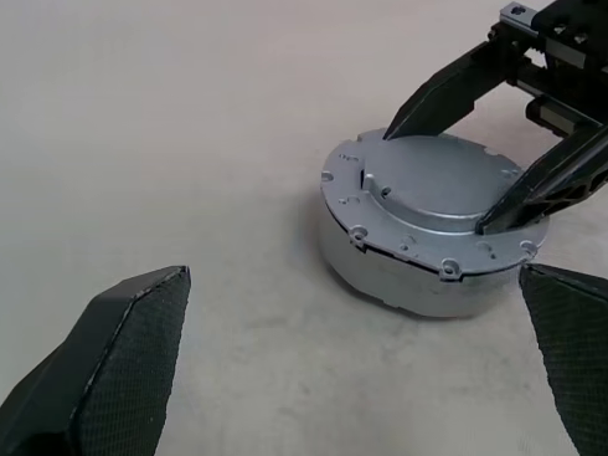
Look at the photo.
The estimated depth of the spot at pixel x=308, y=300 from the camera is 17.8 centimetres.
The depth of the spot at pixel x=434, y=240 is 17.2 centimetres.
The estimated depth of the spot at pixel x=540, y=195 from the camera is 16.9 centimetres.
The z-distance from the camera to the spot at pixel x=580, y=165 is 17.0 centimetres.
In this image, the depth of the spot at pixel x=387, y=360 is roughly 16.1 centimetres.
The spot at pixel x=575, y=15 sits 18.0 centimetres from the camera.
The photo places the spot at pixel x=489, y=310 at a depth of 18.0 centimetres.
